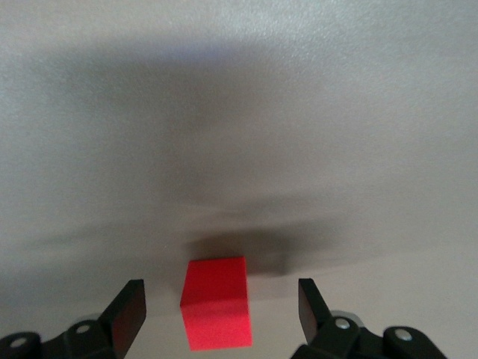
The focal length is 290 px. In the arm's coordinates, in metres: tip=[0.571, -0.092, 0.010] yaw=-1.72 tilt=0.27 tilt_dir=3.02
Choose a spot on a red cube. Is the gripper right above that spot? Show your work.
Red cube: pixel (216, 313)
Where the gripper would land: (221, 286)
Gap right in the image ~ -0.001 m
Gap up in the image ~ -0.005 m
Image right, in the arm's axes = (cos(yaw), sin(yaw)) = (cos(-1.72), sin(-1.72)) = (-0.149, -0.989)
Image up, in the arm's axes = (-sin(yaw), cos(yaw)) = (0.989, -0.149)
Move = gap right * image right + gap up * image up = -0.001 * (-0.149, -0.989) + (-0.005) * (0.989, -0.149) = (-0.005, 0.002) m
Target = tip + move = (0.571, -0.092) + (-0.005, 0.002) = (0.566, -0.090) m
Length of the move = sqrt((-0.005)**2 + 0.002**2) = 0.005 m
Lined up (within 0.02 m)? 0.005 < 0.02, so yes
